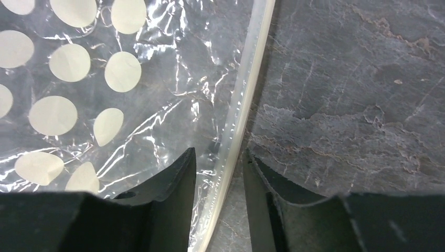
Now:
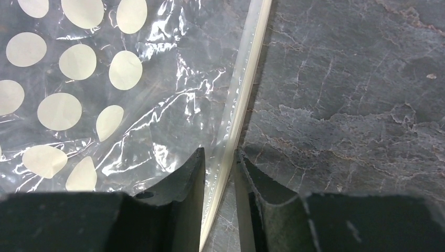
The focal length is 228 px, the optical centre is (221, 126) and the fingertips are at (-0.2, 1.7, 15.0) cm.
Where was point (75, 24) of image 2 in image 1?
[64, 22]
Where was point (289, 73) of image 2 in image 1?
[274, 75]
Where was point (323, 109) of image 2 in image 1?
[304, 109]
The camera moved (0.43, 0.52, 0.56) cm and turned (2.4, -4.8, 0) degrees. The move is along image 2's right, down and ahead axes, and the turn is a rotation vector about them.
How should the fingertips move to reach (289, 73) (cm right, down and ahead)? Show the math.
In image 1: (274, 75)
Lens distortion: small, but the shift is too small to rely on once the turn is undone
Estimated depth ≈ 14.0 cm
Right of the camera = (x - centre x) · depth / focal length = (289 - 221) · 14.0 / 228 = 4.2 cm
Down from the camera = (y - centre y) · depth / focal length = (73 - 126) · 14.0 / 228 = -3.3 cm
From the fingertips = (right, down, depth) - fingertips = (4.2, -3.3, 14.0) - (-0.2, 1.7, 15.0) = (4.4, -5.0, -1.0) cm
Would the fingertips close on that exact spot? no
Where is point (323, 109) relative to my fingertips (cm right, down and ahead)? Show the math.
In image 1: (304, 109)
Lens distortion: small
With the camera's turn undone = (304, 109) rotated by (-2.4, 4.8, 0) degrees = (326, 118)
Shift in y = 118 - 109 = 9 px, too small to triangulate
Estimated depth ≈ 13.5 cm
Right of the camera = (x - centre x) · depth / focal length = (323 - 221) · 13.5 / 228 = 6.0 cm
Down from the camera = (y - centre y) · depth / focal length = (109 - 126) · 13.5 / 228 = -1.0 cm
From the fingertips = (right, down, depth) - fingertips = (6.0, -1.0, 13.5) - (-0.2, 1.7, 15.0) = (6.2, -2.7, -1.5) cm
Would the fingertips close on that exact spot? no
